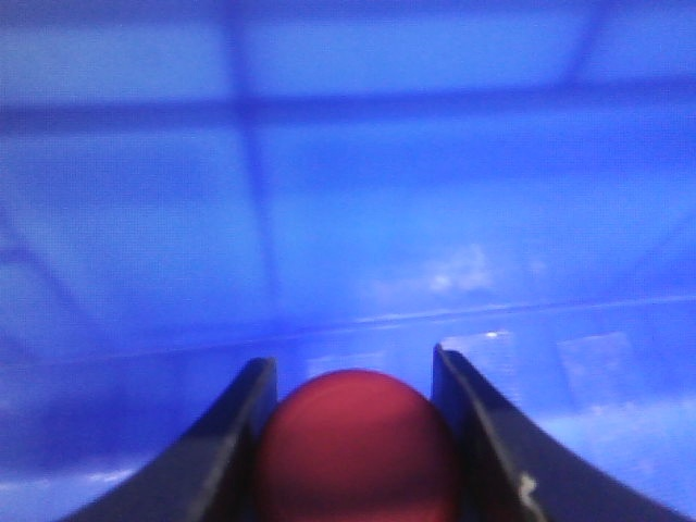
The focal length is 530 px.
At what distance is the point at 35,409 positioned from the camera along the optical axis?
0.205 m

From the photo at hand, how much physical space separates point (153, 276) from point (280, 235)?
45 millimetres

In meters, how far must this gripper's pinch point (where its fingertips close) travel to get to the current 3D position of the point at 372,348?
0.110

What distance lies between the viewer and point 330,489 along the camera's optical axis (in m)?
0.088

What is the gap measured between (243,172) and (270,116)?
0.020 meters

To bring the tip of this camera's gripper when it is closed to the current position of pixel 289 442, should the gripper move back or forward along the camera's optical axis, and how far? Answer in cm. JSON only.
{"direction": "back", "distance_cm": 2.4}

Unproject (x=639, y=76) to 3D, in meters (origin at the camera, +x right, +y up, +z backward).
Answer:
(0.071, 0.041, -0.130)

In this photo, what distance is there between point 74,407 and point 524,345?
7.21 inches

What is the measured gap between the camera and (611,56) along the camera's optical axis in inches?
4.88

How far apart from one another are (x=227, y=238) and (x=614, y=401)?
0.559 feet

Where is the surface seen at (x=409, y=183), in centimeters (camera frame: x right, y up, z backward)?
(1.8, 1.9, -15.2)

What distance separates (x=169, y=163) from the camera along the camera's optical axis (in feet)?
0.437

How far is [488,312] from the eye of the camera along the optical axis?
234 mm

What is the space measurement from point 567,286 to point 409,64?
143 millimetres

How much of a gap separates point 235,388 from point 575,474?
0.187ft

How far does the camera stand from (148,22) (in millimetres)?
102

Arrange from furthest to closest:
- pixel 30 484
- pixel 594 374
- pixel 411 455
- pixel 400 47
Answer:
pixel 594 374 > pixel 30 484 > pixel 400 47 > pixel 411 455

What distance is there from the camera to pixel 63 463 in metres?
0.197

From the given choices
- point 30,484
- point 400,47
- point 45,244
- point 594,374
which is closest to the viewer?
point 400,47

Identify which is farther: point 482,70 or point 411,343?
point 411,343

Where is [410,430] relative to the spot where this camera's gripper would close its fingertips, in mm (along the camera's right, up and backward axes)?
(9, 0, 22)

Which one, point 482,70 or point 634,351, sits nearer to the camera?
point 482,70

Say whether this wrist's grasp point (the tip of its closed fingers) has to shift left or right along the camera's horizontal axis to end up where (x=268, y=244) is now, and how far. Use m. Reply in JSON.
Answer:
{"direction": "left", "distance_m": 0.027}

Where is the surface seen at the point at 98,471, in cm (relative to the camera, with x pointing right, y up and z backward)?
(-8.9, -8.1, -19.6)

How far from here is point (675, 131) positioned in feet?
0.491

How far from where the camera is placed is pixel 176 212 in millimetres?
150

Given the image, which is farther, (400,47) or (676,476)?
(676,476)
